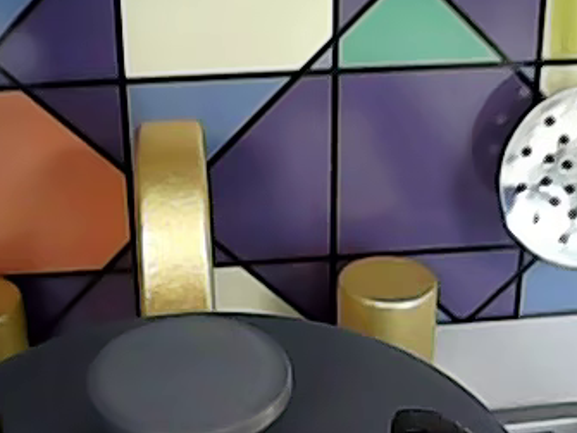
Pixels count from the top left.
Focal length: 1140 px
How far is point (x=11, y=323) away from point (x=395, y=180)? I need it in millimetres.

approx. 115 mm

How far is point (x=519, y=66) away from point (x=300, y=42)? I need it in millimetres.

approx. 63 mm

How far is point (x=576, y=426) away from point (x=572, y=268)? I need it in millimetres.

approx. 50 mm

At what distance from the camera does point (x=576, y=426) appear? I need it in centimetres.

approx. 30.2 cm

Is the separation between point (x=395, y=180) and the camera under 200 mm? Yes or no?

no

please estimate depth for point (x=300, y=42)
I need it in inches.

approx. 11.9 in

